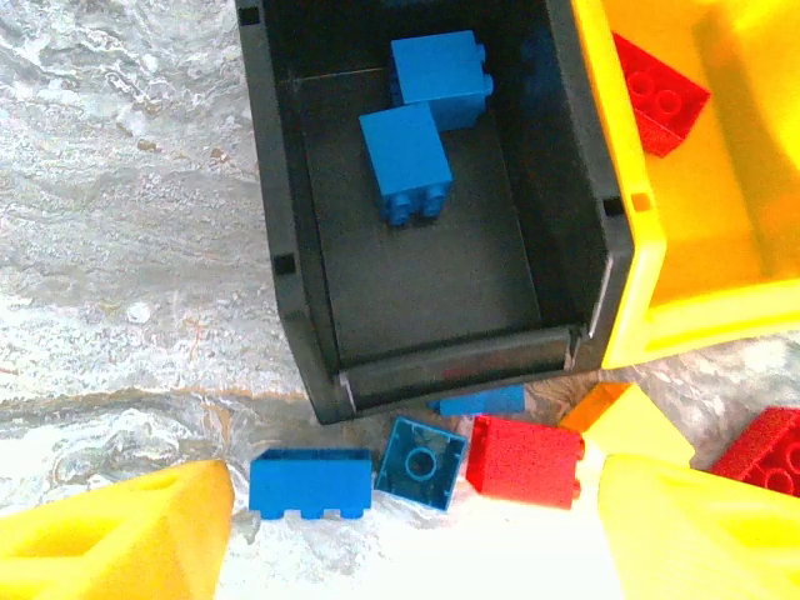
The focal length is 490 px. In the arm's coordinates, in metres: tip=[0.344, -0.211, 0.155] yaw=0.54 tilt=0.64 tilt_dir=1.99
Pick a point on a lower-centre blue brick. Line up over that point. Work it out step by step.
Lower-centre blue brick: at (401, 136)
Going straight down, the gripper lands at: (390, 435)
Gap right in the image ~ 0.004 m
Gap up in the image ~ 0.126 m
Image right, in the arm's axes = (cos(yaw), sin(yaw)) = (cos(0.54), sin(0.54)) = (0.858, 0.514)
Image up, in the arm's axes = (-sin(yaw), cos(yaw)) = (-0.514, 0.858)
Move = gap right * image right + gap up * image up = 0.004 * (0.858, 0.514) + 0.126 * (-0.514, 0.858) = (-0.061, 0.110) m
New position = tip + move = (0.344, -0.211) + (-0.061, 0.110) = (0.283, -0.101) m
Length of the move = sqrt((-0.061)**2 + 0.110**2) = 0.126 m
Lined up before the move (within 0.02 m)? 0.126 >= 0.02, so no
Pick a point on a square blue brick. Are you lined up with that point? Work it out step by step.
Square blue brick: at (420, 465)
Going straight down, the gripper lands at: (390, 435)
Gap right in the image ~ 0.013 m
Gap up in the image ~ -0.013 m
Image right, in the arm's axes = (cos(yaw), sin(yaw)) = (cos(0.54), sin(0.54)) = (0.858, 0.514)
Image up, in the arm's axes = (-sin(yaw), cos(yaw)) = (-0.514, 0.858)
Move = gap right * image right + gap up * image up = 0.013 * (0.858, 0.514) + (-0.013) * (-0.514, 0.858) = (0.018, -0.004) m
New position = tip + move = (0.344, -0.211) + (0.018, -0.004) = (0.362, -0.215) m
Length of the move = sqrt(0.018**2 + (-0.004)**2) = 0.018 m
Lined up (within 0.02 m)? 0.018 < 0.02, so yes
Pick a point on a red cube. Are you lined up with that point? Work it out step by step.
Red cube: at (520, 461)
Going straight down, the gripper lands at: (390, 435)
Gap right in the image ~ 0.053 m
Gap up in the image ~ -0.011 m
Image right, in the arm's axes = (cos(yaw), sin(yaw)) = (cos(0.54), sin(0.54)) = (0.858, 0.514)
Image up, in the arm's axes = (-sin(yaw), cos(yaw)) = (-0.514, 0.858)
Move = gap right * image right + gap up * image up = 0.053 * (0.858, 0.514) + (-0.011) * (-0.514, 0.858) = (0.051, 0.018) m
New position = tip + move = (0.344, -0.211) + (0.051, 0.018) = (0.395, -0.193) m
Length of the move = sqrt(0.051**2 + 0.018**2) = 0.054 m
Lined up (within 0.02 m)? 0.054 >= 0.02, so no
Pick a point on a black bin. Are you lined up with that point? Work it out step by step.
Black bin: at (501, 293)
Going straight down, the gripper lands at: (390, 435)
Gap right in the image ~ 0.055 m
Gap up in the image ~ 0.065 m
Image right, in the arm's axes = (cos(yaw), sin(yaw)) = (cos(0.54), sin(0.54)) = (0.858, 0.514)
Image up, in the arm's axes = (-sin(yaw), cos(yaw)) = (-0.514, 0.858)
Move = gap right * image right + gap up * image up = 0.055 * (0.858, 0.514) + 0.065 * (-0.514, 0.858) = (0.014, 0.084) m
New position = tip + move = (0.344, -0.211) + (0.014, 0.084) = (0.358, -0.127) m
Length of the move = sqrt(0.014**2 + 0.084**2) = 0.085 m
Lined up (within 0.02 m)? 0.085 >= 0.02, so no
